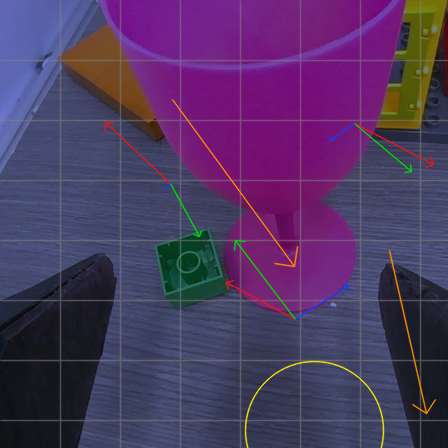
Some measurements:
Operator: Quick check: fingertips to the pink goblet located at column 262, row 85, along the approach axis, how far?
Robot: 0.8 cm
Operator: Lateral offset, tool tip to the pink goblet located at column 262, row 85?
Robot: 0.5 cm to the right
